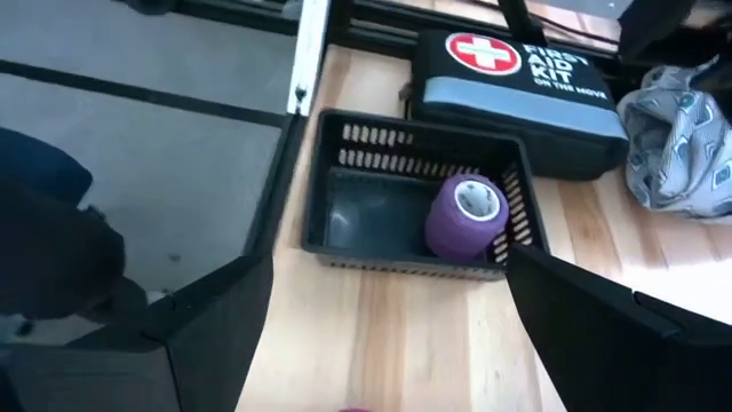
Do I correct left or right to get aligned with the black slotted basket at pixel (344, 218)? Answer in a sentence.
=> The answer is left.
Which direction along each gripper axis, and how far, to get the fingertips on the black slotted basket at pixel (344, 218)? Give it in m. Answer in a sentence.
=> It's 0.026 m to the left, 0.052 m down and 0.162 m forward.
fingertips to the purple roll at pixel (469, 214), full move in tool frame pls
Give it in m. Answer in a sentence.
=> In the end effector's own frame, reaching the purple roll at pixel (469, 214) takes a move of 0.056 m to the right, 0.033 m down and 0.122 m forward.
